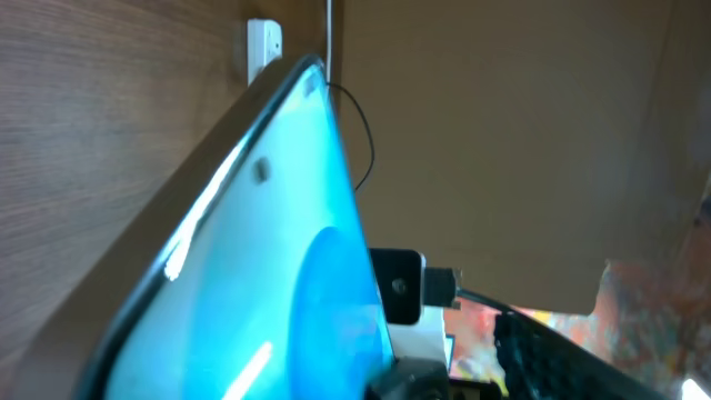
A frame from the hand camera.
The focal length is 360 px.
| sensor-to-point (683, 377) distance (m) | 2.25 |
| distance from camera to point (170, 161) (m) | 0.35 |
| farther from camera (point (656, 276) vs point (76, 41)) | point (656, 276) |
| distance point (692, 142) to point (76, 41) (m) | 1.00 |
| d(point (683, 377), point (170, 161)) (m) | 3.16 |
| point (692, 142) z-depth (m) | 0.72 |
